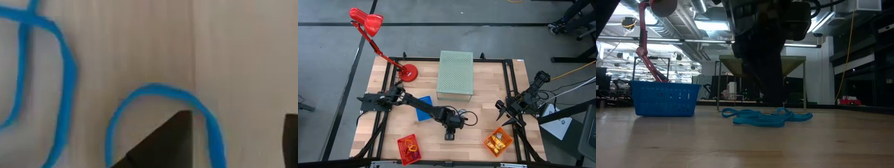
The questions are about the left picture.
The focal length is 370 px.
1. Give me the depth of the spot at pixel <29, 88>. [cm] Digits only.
13.5
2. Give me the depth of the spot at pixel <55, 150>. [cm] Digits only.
13.3
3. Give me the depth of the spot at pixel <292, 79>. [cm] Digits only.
13.6
